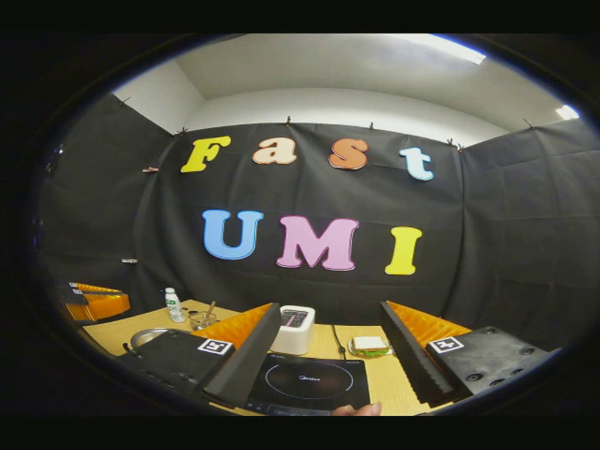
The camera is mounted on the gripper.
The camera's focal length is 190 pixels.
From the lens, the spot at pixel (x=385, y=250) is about 78 centimetres away.
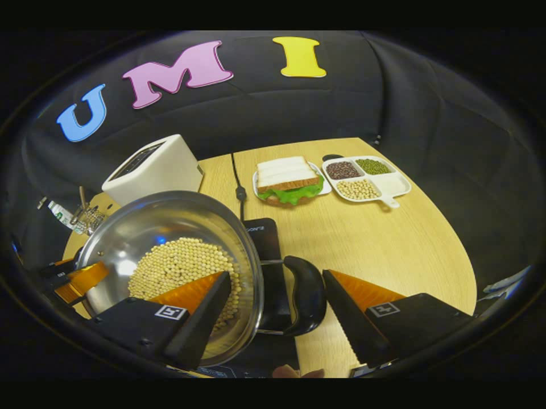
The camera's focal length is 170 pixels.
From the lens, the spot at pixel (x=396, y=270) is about 17 centimetres away.
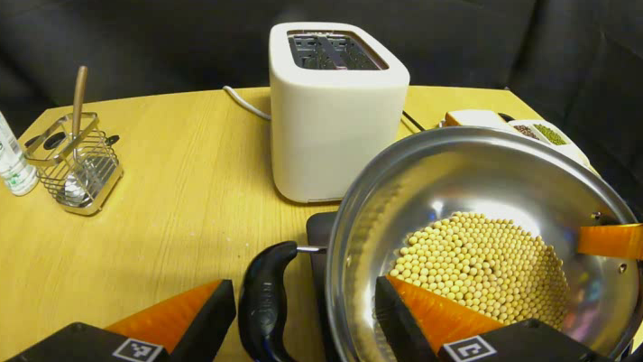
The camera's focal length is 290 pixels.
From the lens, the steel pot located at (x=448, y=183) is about 24 centimetres away.
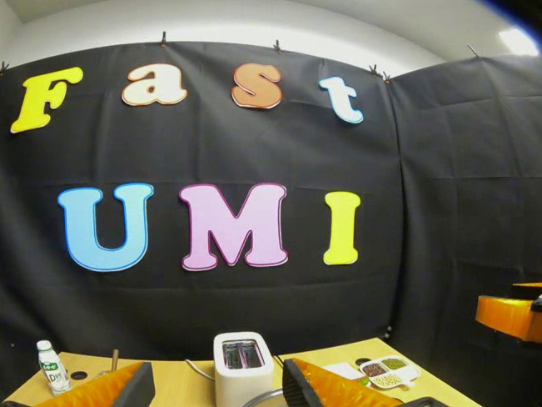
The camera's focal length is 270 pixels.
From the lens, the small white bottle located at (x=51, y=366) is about 34 centimetres away.
